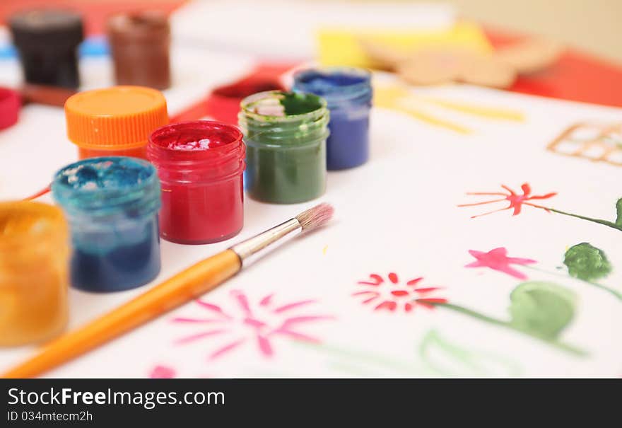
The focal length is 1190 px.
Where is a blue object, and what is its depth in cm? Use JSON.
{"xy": [111, 221], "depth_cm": 36.7}
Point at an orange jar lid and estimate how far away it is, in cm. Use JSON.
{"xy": [114, 117], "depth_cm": 42.0}
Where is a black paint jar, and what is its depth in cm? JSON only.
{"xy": [48, 46], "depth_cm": 56.1}
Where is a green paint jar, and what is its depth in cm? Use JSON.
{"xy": [285, 146], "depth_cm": 43.8}
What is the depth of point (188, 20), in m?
0.678
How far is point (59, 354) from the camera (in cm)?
34.7
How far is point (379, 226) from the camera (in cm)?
42.4
